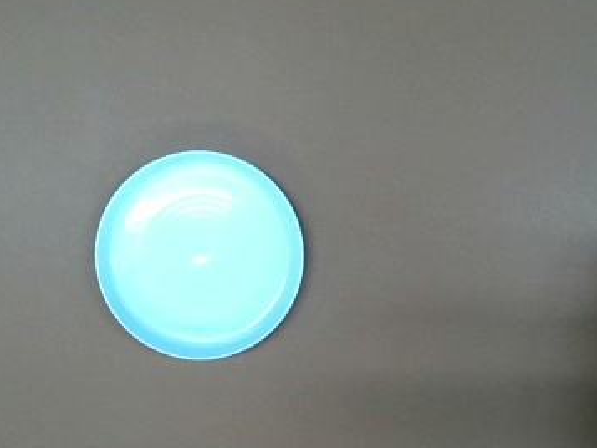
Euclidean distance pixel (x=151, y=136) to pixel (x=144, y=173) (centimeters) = 3.8
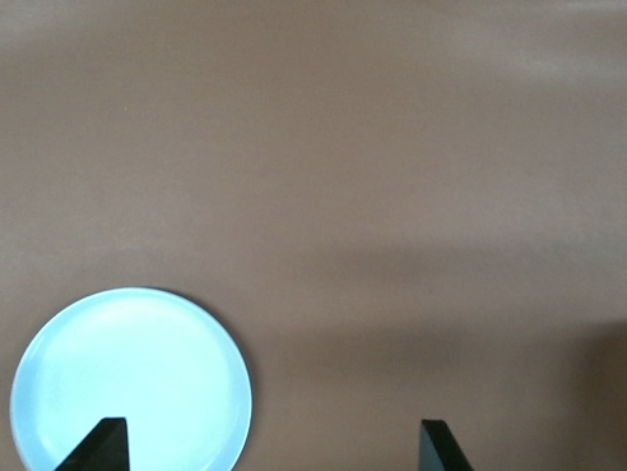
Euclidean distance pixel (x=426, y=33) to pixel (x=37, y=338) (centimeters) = 40.4
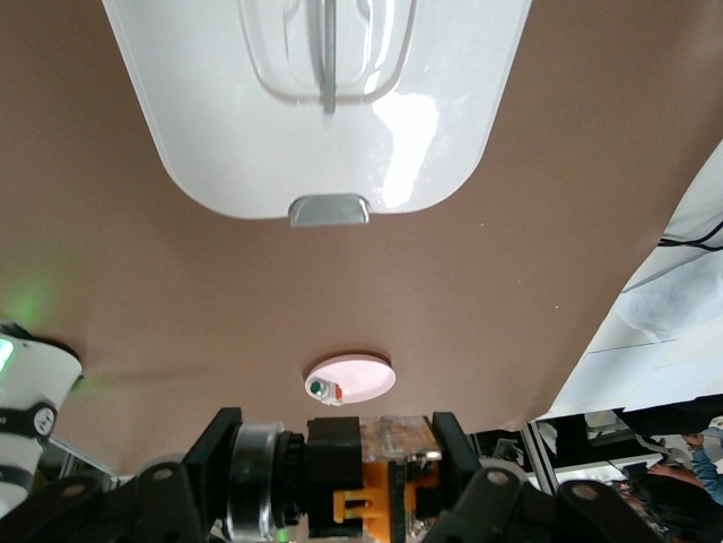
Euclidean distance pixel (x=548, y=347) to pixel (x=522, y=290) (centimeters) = 24.2
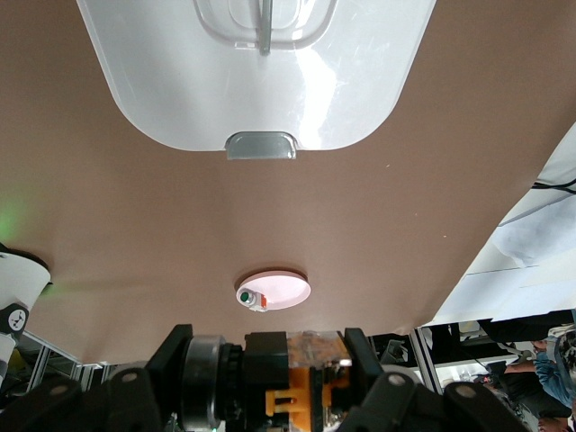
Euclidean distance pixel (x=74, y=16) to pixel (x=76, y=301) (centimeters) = 68.1
